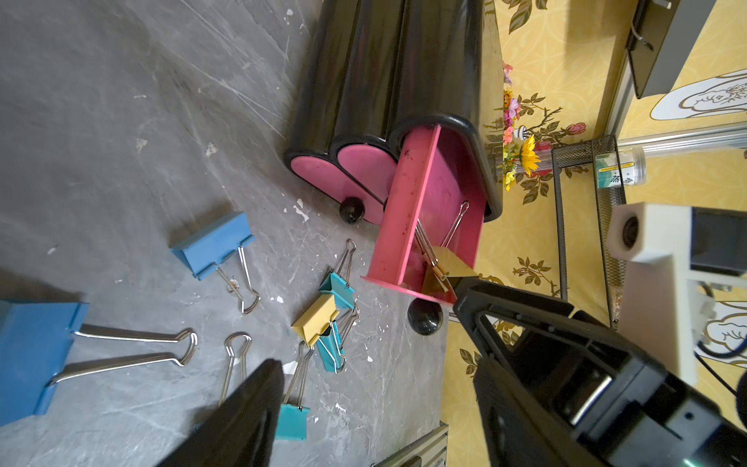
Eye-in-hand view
What advance is still needed to bring the fingertips level with the pink drawer near (421, 176)? No need to be exact.

Approximately 10 cm

Exercise: find the lateral displacement from the fingertips to the blue clip near (335, 286). No need to be exact.

5 cm to the left

Do we move right or left to line up with the pink drawer near (421, 176)?

Right

Along the gripper's forward direction, how far do the fingertips have left to the blue clip near (335, 286)? No need to be exact.

Approximately 18 cm

Looking through the gripper camera, what's the vertical distance between the gripper's aim line and the pink drawer near (421, 176)? No need to be exact.

4 cm up

